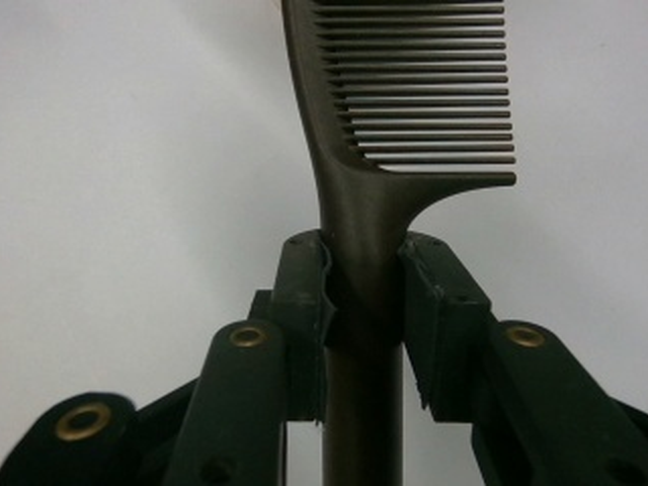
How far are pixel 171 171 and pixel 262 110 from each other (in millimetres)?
52

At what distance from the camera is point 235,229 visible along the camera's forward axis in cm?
18.9

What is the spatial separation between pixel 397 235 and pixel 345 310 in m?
0.02

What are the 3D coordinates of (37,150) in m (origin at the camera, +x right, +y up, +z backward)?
(-0.136, 0.044, -0.208)

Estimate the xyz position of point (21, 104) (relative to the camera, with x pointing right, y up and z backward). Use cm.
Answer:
(-15.1, 6.9, -21.8)

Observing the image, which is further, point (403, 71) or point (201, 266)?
point (201, 266)

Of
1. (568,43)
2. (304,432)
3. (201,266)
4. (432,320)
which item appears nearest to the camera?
(432,320)

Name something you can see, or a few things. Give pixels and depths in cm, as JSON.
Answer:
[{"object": "comb", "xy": [373, 203], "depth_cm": 8.5}]

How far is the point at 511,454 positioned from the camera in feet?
0.20

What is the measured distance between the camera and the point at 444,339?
0.07m

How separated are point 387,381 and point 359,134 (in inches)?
1.95

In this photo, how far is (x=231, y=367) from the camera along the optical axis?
62 mm

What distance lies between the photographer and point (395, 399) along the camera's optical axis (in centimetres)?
9.0

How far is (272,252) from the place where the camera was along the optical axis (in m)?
0.18

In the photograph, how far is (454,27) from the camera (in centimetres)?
8.5

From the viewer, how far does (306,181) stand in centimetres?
19.7

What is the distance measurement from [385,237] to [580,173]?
150mm

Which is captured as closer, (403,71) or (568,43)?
(403,71)
